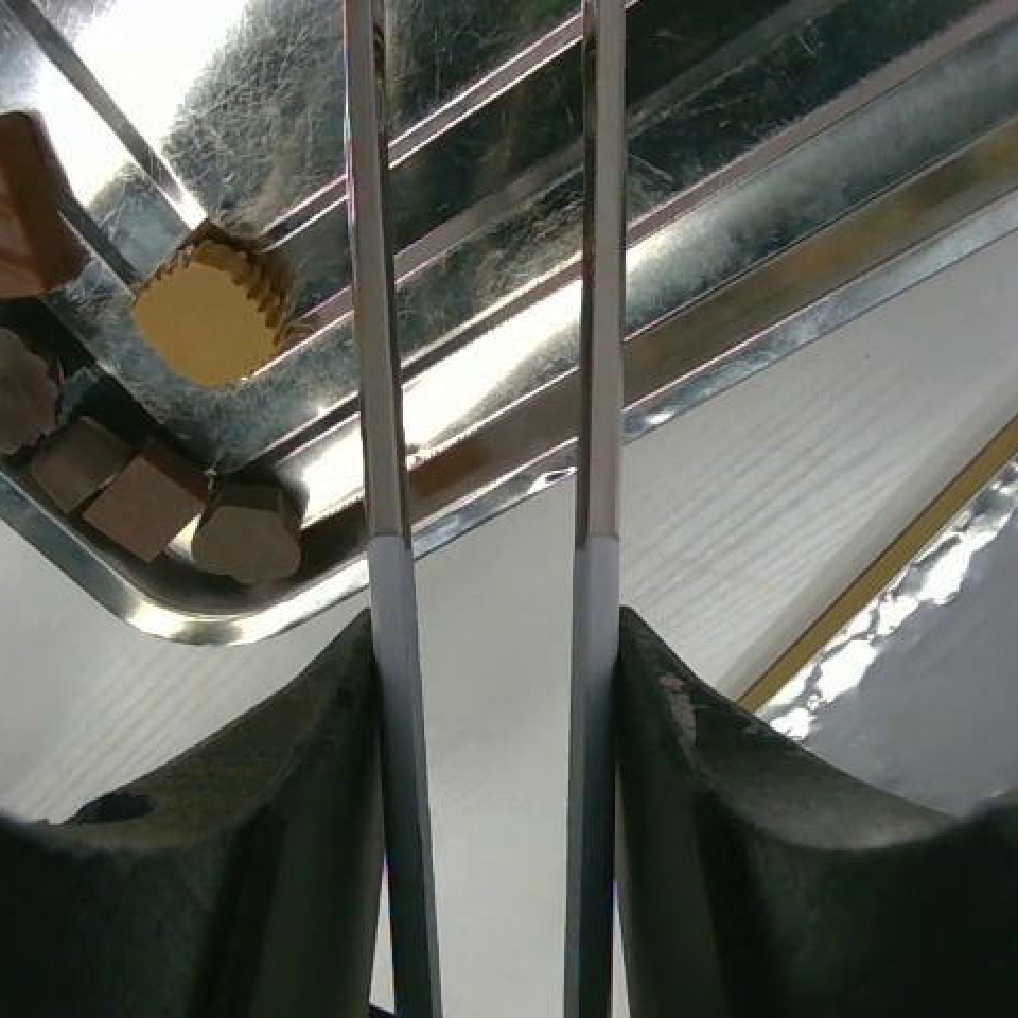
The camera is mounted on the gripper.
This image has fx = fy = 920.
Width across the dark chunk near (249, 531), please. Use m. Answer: 0.025 m
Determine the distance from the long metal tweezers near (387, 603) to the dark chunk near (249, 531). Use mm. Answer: 114 mm
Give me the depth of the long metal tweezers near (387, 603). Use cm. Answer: 12.6 cm
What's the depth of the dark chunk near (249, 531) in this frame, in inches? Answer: 9.0 in
